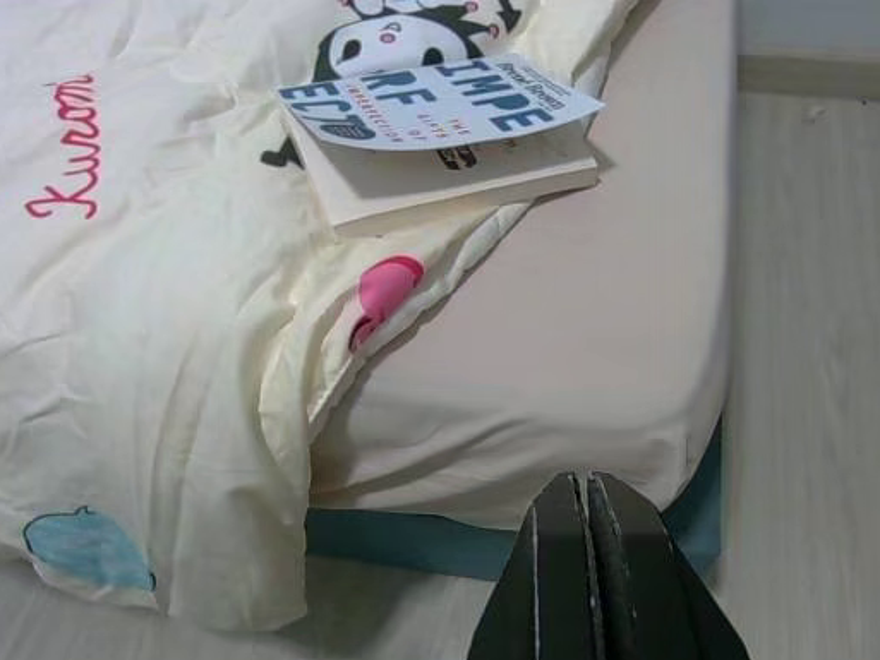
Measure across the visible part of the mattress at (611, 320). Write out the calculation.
Physical span ≈ 18.9 cm
Endpoints: (505, 240), (722, 403)
Apparent span = √((722 - 505)² + (403 - 240)²) = 271 px
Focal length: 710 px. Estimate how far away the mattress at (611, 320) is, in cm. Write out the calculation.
Depth = focal length · physical span / apparent span = 710 · 18.9 / 271 = 49.5 cm
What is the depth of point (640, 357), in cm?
45.3
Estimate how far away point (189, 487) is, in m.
0.427
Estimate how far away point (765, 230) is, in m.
1.003
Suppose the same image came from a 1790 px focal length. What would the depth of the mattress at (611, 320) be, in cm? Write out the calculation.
Depth = focal length · physical span / apparent span = 1790 · 18.9 / 271 = 124.8 cm
